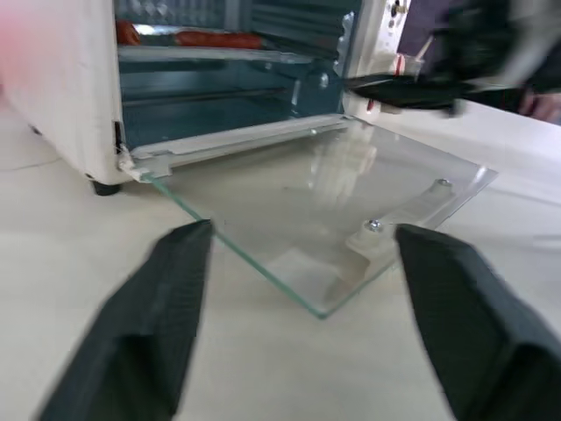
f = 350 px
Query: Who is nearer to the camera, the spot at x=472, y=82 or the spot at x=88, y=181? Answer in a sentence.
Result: The nearer one is the spot at x=472, y=82.
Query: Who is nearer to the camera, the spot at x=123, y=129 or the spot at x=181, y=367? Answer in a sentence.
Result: The nearer one is the spot at x=181, y=367.
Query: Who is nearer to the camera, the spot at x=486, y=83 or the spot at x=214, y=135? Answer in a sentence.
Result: The nearer one is the spot at x=486, y=83.
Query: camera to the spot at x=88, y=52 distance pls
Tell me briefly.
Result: 20 cm from the camera.
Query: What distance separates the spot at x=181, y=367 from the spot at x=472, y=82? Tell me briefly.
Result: Just about 25 cm.
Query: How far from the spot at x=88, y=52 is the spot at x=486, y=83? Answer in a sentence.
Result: I get 25 cm.
